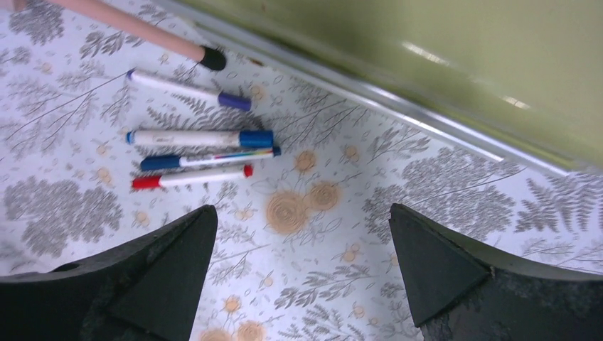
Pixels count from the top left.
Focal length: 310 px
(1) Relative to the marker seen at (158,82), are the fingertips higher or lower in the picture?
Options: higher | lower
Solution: lower
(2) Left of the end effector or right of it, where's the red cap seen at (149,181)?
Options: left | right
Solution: left
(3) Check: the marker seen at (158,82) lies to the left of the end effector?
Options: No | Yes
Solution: Yes
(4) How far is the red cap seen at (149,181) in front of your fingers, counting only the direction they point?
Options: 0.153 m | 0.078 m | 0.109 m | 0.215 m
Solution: 0.109 m
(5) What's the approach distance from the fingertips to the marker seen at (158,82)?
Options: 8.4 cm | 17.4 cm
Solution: 17.4 cm
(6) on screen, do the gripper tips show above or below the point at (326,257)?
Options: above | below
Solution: above
